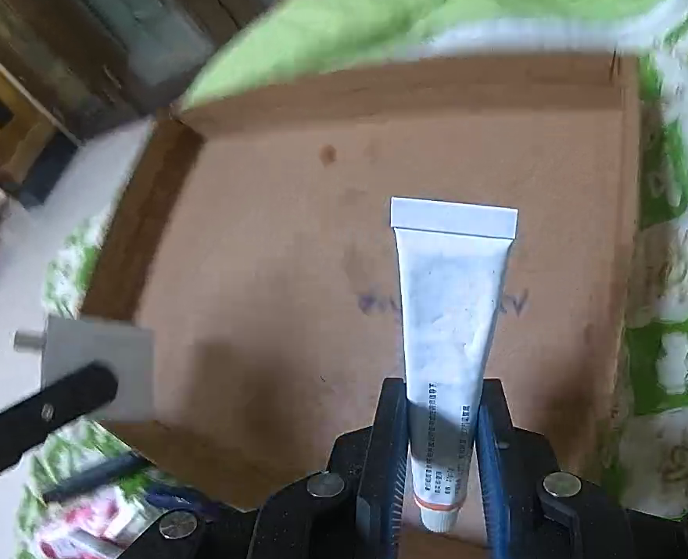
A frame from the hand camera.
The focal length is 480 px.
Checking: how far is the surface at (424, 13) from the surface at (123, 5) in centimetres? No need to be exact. 159
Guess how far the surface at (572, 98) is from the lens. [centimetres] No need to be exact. 19
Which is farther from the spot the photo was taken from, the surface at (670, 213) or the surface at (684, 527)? surface at (670, 213)
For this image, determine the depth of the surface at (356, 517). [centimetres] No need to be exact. 7
